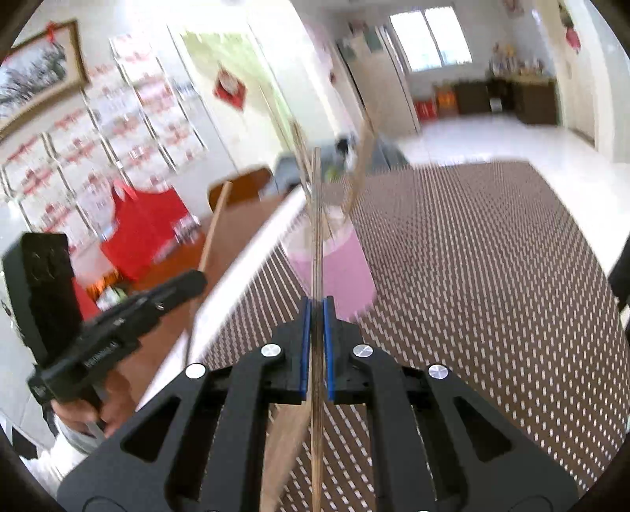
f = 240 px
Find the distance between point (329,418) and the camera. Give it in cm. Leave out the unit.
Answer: 18.4
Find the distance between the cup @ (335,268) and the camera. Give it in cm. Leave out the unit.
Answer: 25.2
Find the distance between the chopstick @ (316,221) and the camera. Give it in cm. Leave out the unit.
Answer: 13.9
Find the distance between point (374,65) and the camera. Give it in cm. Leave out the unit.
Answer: 256.7
